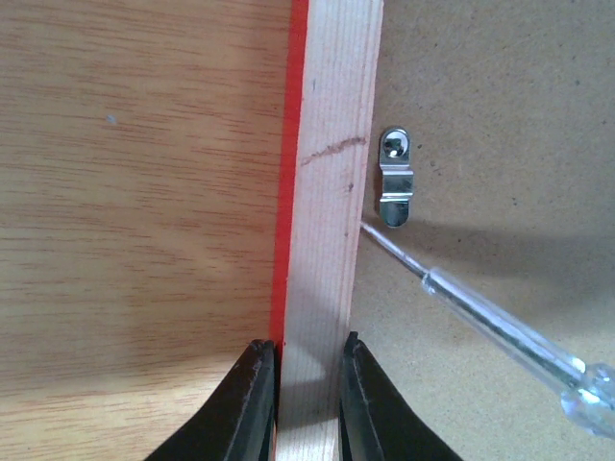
What is the longest measurement of the clip? I need it in cm. Answer in a sentence.
Answer:
At full length, the clip measures close to 2.4 cm.
